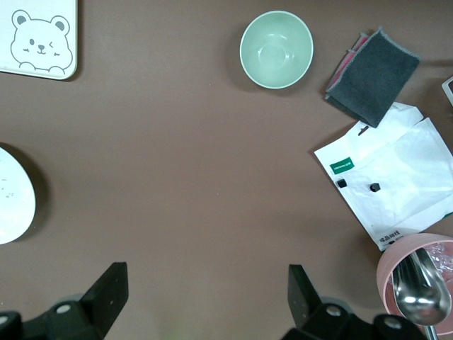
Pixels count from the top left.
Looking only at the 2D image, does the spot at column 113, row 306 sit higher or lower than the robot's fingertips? lower
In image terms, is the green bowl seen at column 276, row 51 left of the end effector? nope
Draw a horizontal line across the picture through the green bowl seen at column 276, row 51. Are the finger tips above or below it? below
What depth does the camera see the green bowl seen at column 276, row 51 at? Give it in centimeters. about 48.6 centimeters
